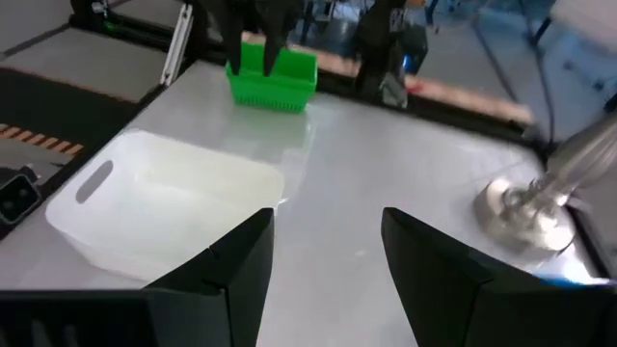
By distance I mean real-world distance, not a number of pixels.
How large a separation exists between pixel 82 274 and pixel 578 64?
478.4cm

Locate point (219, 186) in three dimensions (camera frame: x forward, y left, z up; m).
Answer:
(0.391, 0.110, -0.015)

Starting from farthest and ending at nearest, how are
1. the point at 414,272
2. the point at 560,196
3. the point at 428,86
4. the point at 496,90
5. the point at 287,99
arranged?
1. the point at 496,90
2. the point at 428,86
3. the point at 287,99
4. the point at 560,196
5. the point at 414,272

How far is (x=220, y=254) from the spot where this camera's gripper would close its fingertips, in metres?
0.049

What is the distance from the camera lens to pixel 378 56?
57.1cm

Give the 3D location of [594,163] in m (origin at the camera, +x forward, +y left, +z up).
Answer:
(0.365, -0.335, 0.012)

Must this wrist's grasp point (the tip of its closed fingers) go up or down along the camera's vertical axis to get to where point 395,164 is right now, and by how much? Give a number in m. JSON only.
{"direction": "up", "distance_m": 0.035}

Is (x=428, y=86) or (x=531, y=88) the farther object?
(x=531, y=88)

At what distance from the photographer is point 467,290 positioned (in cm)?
6.3

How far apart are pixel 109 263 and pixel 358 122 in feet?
1.492

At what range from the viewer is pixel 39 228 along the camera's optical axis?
13.57 inches

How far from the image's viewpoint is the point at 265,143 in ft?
1.688

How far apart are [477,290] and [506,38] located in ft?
15.941

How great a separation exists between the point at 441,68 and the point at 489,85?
1.451 ft

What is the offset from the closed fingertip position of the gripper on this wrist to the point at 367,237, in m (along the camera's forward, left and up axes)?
(0.308, -0.069, -0.066)

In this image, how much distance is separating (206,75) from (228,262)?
2.058ft

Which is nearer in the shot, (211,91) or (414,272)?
(414,272)

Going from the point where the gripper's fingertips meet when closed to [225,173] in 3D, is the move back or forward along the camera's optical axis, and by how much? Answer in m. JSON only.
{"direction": "forward", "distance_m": 0.266}

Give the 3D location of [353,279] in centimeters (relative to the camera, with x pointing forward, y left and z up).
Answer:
(37.2, -5.4, -12.4)

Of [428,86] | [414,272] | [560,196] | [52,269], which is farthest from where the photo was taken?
[428,86]

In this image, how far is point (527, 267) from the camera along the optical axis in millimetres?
428

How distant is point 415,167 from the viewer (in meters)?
0.540

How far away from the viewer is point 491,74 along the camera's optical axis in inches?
117.55

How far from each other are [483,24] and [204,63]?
15.211 ft

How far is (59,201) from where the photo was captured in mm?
288

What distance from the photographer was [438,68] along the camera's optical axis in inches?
113.04
